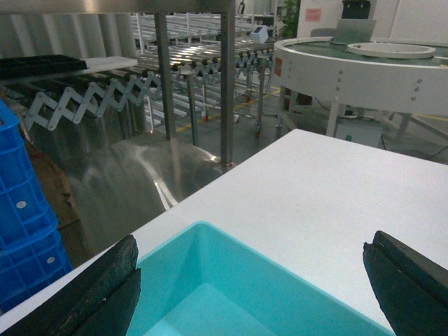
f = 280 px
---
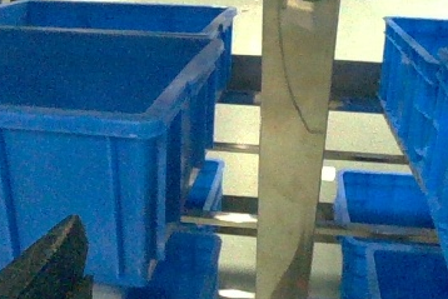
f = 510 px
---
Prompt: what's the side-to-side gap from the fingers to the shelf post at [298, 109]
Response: right by 18 mm

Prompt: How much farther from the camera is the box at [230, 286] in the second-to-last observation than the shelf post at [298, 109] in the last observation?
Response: 54 mm

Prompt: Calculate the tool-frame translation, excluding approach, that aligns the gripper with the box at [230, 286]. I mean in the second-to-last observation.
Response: left by 8 mm and down by 221 mm

